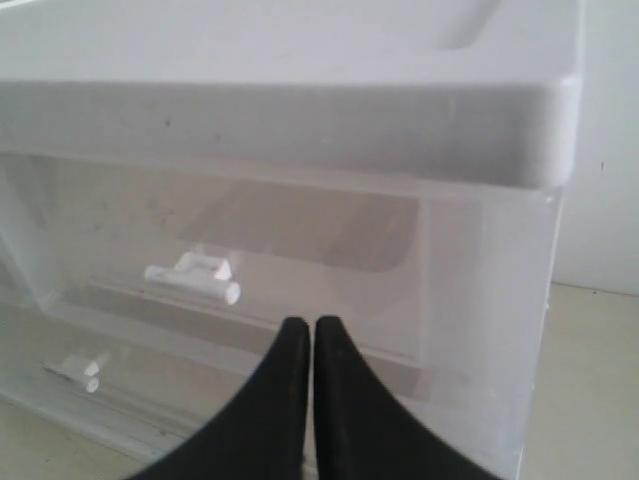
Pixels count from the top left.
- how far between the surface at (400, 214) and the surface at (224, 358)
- 3.7 inches.
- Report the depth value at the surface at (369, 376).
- 3.5 inches.
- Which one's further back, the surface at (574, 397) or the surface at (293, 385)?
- The surface at (574, 397).
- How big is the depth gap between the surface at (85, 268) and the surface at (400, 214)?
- 2.5 inches.
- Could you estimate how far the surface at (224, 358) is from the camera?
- 6.6 inches.
